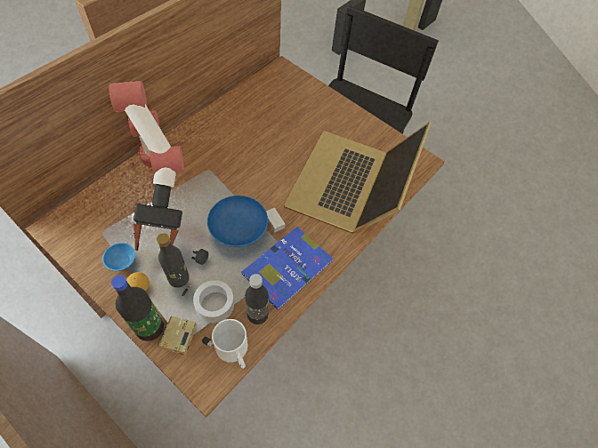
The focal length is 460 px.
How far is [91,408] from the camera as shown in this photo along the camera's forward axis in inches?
63.75

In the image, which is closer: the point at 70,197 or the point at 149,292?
the point at 149,292

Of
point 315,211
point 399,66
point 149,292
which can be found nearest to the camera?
point 149,292

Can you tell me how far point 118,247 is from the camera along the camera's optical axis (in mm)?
1344

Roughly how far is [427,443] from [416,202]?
47.41 inches

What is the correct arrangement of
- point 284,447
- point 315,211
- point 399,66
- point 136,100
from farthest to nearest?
point 399,66 > point 284,447 > point 315,211 > point 136,100

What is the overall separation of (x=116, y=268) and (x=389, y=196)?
820 mm

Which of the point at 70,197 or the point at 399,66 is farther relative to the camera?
the point at 399,66

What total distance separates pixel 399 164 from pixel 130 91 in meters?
0.803

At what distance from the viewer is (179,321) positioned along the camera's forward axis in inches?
48.34

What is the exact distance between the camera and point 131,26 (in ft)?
4.135

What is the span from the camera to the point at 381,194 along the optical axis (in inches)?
55.46

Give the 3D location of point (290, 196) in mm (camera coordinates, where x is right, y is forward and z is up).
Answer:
(-27, 1485, 91)

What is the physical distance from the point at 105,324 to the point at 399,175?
4.834 ft

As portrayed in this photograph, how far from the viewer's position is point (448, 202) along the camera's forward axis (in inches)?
98.87

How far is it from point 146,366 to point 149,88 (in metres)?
1.176

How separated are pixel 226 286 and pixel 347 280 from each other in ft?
3.488

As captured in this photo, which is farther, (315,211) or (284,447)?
(284,447)

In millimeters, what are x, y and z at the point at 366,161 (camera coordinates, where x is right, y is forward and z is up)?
(233, 1578, 217)

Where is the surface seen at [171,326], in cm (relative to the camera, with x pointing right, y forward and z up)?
(-33.9, 121.9, -27.3)

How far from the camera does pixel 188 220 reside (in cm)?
142.7

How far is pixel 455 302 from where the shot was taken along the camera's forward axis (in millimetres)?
2199

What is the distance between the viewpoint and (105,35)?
1233 millimetres
